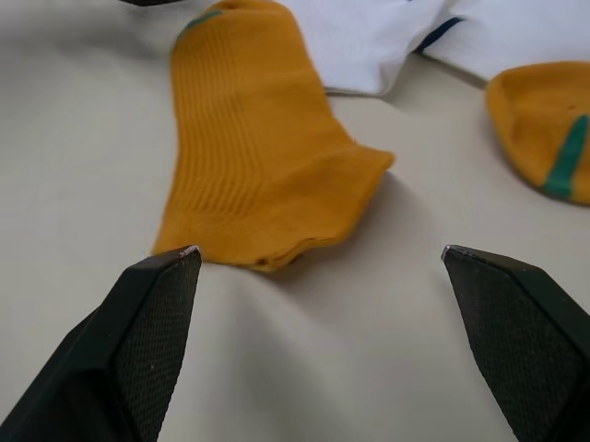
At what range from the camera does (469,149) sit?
0.160 metres

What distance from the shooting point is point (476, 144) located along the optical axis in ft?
0.528

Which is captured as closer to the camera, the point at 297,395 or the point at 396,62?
the point at 297,395

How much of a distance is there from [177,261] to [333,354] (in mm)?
61

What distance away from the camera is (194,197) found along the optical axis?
0.511 feet

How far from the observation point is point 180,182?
0.165 meters

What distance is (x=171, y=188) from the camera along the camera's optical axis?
0.167 m

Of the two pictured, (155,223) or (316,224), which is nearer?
(316,224)

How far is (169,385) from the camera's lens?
0.076 m

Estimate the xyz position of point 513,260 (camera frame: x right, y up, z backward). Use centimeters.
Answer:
(5.0, -0.9, -8.2)

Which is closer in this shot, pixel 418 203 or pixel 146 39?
pixel 418 203

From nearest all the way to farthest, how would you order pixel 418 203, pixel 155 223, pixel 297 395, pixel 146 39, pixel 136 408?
pixel 136 408 < pixel 297 395 < pixel 418 203 < pixel 155 223 < pixel 146 39

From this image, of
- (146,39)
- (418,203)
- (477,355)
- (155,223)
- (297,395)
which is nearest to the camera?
(477,355)

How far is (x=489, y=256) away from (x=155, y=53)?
25.4 centimetres

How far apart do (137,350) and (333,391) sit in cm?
6.6

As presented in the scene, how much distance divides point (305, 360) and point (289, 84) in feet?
0.422

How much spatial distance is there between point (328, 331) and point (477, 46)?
6.44 inches

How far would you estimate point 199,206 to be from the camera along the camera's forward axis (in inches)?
5.98

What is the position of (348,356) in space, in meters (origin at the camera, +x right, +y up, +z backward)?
(0.017, -0.043, -0.113)

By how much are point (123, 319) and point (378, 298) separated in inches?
3.34

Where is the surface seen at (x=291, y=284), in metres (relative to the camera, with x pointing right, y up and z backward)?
(-0.001, -0.024, -0.134)

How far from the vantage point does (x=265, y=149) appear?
159 millimetres

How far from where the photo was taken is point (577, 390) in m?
0.056
